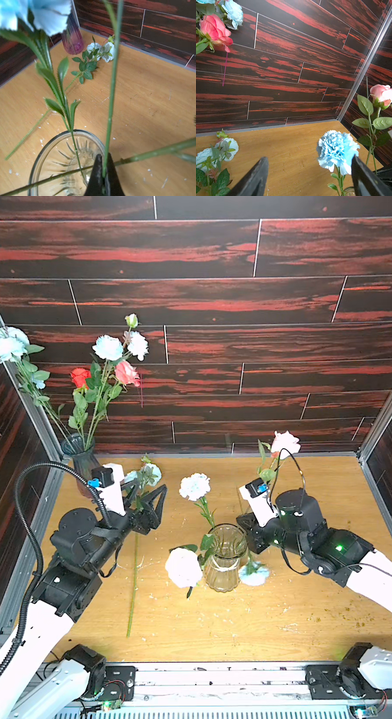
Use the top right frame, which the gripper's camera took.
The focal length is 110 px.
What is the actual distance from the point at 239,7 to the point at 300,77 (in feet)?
1.133

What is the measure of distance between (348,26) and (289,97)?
0.473 metres

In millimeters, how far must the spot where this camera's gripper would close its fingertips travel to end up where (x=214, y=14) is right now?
367

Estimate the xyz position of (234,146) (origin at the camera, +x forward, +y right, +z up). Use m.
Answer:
(0.461, -0.228, -0.179)

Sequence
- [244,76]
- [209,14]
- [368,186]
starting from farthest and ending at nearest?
[244,76]
[209,14]
[368,186]

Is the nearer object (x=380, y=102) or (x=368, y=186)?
(x=368, y=186)

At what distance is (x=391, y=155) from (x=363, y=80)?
490mm

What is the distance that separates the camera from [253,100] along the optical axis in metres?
0.540

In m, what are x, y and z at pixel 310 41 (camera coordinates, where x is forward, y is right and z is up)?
(0.509, 0.081, 0.246)

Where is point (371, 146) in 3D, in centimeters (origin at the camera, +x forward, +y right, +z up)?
(25.7, 19.8, -11.6)

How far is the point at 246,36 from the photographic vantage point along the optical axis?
0.410m

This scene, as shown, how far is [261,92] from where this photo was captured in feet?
1.756

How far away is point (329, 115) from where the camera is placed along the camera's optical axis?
2.898 ft

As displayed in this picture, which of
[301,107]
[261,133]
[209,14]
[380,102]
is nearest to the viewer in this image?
[380,102]

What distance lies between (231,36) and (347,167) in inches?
18.53

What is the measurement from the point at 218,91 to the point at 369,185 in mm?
529

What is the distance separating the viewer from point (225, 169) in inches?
14.87

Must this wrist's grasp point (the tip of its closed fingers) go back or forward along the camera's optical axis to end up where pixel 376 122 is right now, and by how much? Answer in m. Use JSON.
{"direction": "forward", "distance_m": 0.155}

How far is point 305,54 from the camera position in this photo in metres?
0.532

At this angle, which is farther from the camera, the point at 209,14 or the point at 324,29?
the point at 324,29

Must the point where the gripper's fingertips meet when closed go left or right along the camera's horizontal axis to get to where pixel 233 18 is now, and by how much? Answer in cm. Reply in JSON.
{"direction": "left", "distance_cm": 17.8}

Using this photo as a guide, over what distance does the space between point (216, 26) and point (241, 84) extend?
0.226m

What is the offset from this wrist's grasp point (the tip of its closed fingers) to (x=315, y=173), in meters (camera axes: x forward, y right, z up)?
(0.379, 0.087, -0.262)

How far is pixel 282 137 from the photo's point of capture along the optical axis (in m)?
0.606

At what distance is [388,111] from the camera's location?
24.39 inches

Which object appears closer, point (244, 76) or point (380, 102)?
point (380, 102)

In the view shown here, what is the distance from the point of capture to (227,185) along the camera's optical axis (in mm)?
358
